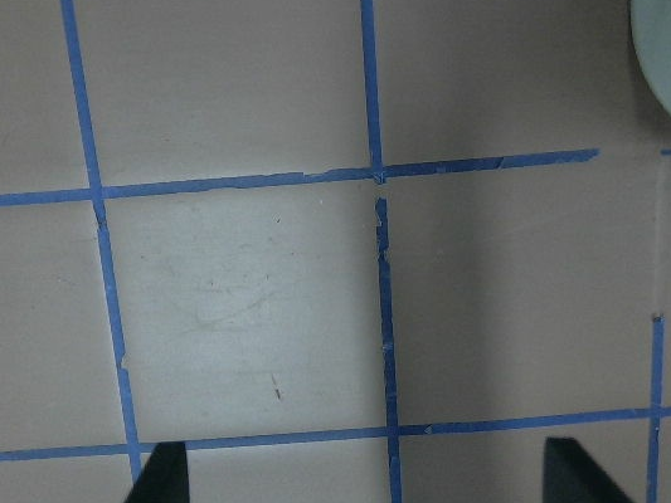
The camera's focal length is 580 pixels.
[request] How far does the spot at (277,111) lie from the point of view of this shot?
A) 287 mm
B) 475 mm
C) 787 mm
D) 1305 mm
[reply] B) 475 mm
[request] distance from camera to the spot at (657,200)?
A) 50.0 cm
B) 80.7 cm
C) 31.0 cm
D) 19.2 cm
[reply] A) 50.0 cm
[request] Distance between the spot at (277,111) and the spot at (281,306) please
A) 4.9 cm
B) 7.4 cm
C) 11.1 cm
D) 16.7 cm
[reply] D) 16.7 cm
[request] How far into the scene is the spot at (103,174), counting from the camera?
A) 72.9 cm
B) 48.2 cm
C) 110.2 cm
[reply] B) 48.2 cm
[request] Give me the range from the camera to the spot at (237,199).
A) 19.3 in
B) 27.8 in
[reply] A) 19.3 in
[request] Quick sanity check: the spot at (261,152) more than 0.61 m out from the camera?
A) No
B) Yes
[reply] A) No
